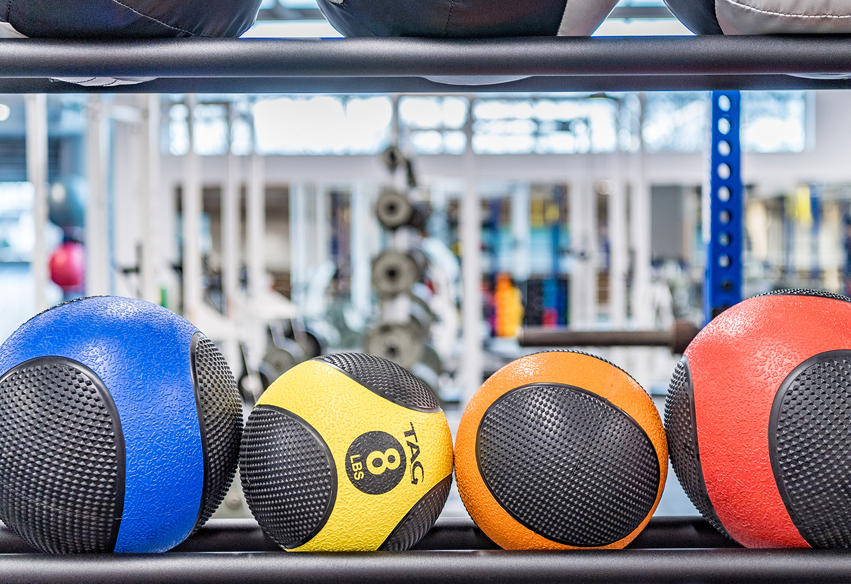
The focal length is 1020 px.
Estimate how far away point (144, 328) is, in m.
1.189
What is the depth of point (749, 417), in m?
1.110
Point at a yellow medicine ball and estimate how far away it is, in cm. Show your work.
Position in the image: (346, 457)
Edges: (239, 464), (450, 449)
Size in pixels = √((450 - 239)² + (464 - 449)²) = 212 px
Physical size ≈ 23.8 cm
Distance = focal length × physical size / size in pixels = 1020 × 23.8 / 212 = 114.5 cm
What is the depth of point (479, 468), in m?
1.179
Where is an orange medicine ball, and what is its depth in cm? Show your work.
Position in the image: (561, 454)
Edges: (455, 451), (666, 458)
Size in pixels = √((666 - 455)² + (458 - 451)²) = 211 px
Physical size ≈ 23.9 cm
Distance = focal length × physical size / size in pixels = 1020 × 23.9 / 211 = 115.5 cm
